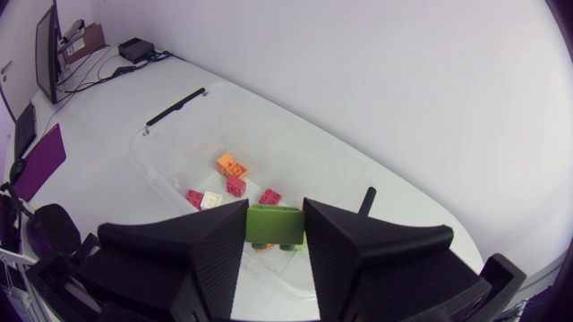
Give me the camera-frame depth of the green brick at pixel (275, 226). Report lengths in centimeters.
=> 10.2
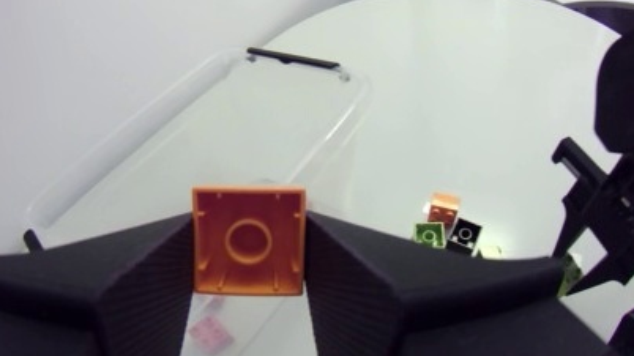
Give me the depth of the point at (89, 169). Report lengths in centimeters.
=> 27.3
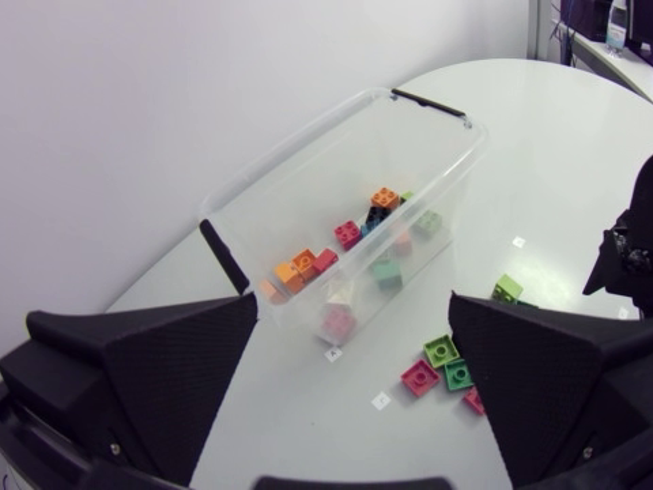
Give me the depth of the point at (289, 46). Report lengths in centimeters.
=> 49.6
